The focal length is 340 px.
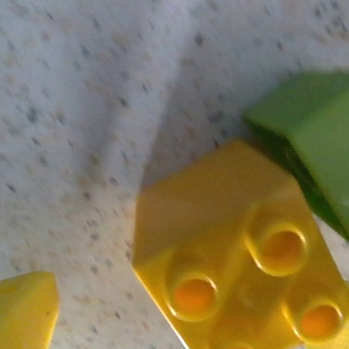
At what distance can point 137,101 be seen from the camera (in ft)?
0.289

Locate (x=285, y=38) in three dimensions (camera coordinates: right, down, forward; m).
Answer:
(0.028, -0.035, 0.086)

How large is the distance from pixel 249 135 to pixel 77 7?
0.176 feet

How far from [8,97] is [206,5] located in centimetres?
5.5

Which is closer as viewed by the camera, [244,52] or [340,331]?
[340,331]

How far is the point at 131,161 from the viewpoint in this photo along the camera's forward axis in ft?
0.304

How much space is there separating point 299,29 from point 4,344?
9.8 cm

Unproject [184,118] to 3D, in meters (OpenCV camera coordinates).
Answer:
(0.003, -0.015, 0.090)

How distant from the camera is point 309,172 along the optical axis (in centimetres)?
6.6

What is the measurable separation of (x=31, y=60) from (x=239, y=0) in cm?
5.3

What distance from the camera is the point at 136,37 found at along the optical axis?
0.084 metres

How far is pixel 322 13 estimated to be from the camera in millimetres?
85

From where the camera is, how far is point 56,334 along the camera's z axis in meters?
0.106

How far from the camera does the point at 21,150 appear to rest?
0.294ft

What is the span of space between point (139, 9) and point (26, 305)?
0.074 m

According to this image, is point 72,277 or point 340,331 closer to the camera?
point 340,331

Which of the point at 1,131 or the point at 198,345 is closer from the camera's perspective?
the point at 198,345

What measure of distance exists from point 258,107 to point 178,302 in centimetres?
5.3

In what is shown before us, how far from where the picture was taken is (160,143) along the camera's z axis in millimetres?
92

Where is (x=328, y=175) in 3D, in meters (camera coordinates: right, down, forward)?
(0.029, 0.000, 0.064)

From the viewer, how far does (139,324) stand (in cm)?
10.8
